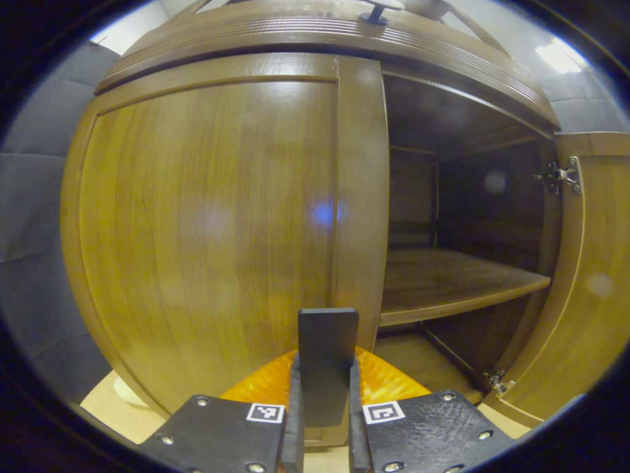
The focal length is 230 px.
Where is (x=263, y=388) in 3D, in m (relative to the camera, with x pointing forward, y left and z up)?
(0.082, 0.024, -0.080)

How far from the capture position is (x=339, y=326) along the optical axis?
103 mm

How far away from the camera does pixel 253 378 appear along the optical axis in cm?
9.1

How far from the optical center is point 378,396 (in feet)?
0.229

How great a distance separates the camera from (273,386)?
8.4 centimetres

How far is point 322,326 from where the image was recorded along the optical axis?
0.104 m

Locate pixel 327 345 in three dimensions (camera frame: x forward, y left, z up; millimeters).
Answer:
(102, -6, -62)

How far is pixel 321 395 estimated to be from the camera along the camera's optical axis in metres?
0.095

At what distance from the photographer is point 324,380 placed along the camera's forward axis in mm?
97

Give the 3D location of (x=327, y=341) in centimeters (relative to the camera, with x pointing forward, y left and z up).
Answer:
(10.2, -0.6, -5.9)

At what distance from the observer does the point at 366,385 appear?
8.1 cm

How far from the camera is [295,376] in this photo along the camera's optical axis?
0.309ft
